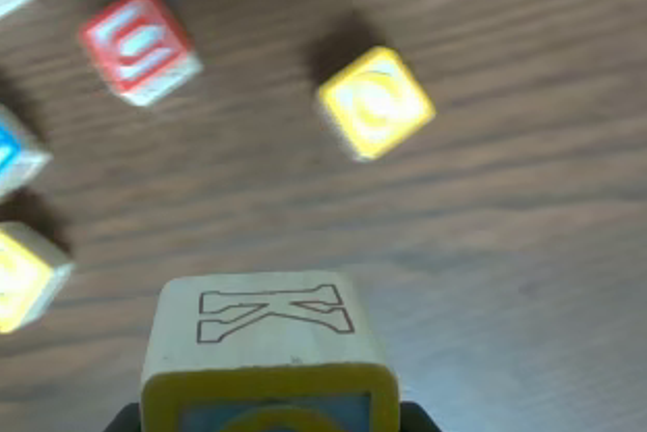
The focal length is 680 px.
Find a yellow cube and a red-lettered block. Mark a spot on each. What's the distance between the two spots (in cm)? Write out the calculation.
Yellow cube: pixel (374, 102), depth ~ 24.0 cm
Red-lettered block: pixel (135, 42), depth ~ 24.2 cm
Difference across the image ~ 8.8 cm
Depth difference = 24.2 - 24.0 = 0.2 cm
Total distance = sqrt(difference across the image**2 + depth difference**2) = sqrt(8.8**2 + 0.2**2) = 8.8 cm
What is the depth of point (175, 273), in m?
0.273
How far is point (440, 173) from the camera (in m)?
0.269
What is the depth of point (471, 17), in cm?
26.8
